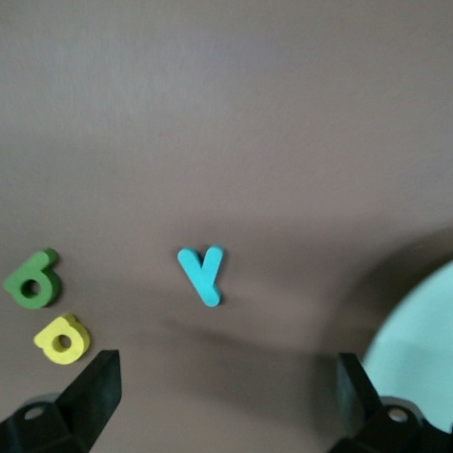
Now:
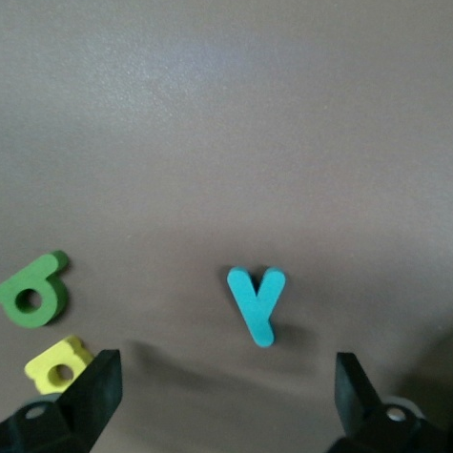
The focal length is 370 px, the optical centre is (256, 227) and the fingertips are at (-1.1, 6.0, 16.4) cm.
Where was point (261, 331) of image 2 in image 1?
[209, 295]
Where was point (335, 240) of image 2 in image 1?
[260, 219]
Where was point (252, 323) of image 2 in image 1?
[201, 289]
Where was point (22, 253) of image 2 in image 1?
[20, 252]
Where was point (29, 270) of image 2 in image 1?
[27, 265]
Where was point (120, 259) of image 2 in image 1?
[96, 250]
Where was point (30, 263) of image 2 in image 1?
[28, 260]
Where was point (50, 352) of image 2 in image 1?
[51, 326]
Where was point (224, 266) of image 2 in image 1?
[176, 248]
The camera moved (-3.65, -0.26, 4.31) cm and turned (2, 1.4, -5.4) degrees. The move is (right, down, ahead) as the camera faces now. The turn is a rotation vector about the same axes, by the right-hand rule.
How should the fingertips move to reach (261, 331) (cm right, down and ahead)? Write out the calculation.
In image 1: (209, 295)
Lens distortion: small
Without the rotation = (209, 295) rotated by (-2, -1.4, 5.4) degrees = (193, 303)
Disparity in x = 193 - 261 = -68 px
Pixels from centre = 193 - 256 = -63 px
Depth = (focal length * move right - pixels from centre * move ahead) / disparity = (370 * (-3.65) - (-63) * 4.31) / (-68) = (-1350.5 - (-271.53)) / (-68) = -1078.97 / (-68) = 15.9 cm
Right of the camera = (x - centre x) * depth / focal length = (261 - 256) * 15.9 / 370 = 0.2 cm
Down from the camera = (y - centre y) * depth / focal length = (331 - 227) * 15.9 / 370 = 4.5 cm
From the fingertips = (right, down, depth) - fingertips = (0.2, 4.5, 15.9) - (-1.1, 6.0, 16.4) = (1.3, -1.5, -0.5) cm
Between the fingers? maybe
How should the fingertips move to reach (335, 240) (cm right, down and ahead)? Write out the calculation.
In image 1: (260, 219)
Lens distortion: small
Without the rotation = (260, 219) rotated by (-2, -1.4, 5.4) degrees = (251, 232)
Disparity in x = 251 - 335 = -84 px
Pixels from centre = 251 - 256 = -5 px
Depth = (focal length * move right - pixels from centre * move ahead) / disparity = (370 * (-3.65) - (-5) * 4.31) / (-84) = (-1350.5 - (-21.55)) / (-84) = -1328.95 / (-84) = 15.8 cm
Right of the camera = (x - centre x) * depth / focal length = (335 - 256) * 15.8 / 370 = 3.4 cm
Down from the camera = (y - centre y) * depth / focal length = (240 - 227) * 15.8 / 370 = 0.6 cm
From the fingertips = (right, down, depth) - fingertips = (3.4, 0.6, 15.8) - (-1.1, 6.0, 16.4) = (4.5, -5.4, -0.6) cm
Between the fingers? no
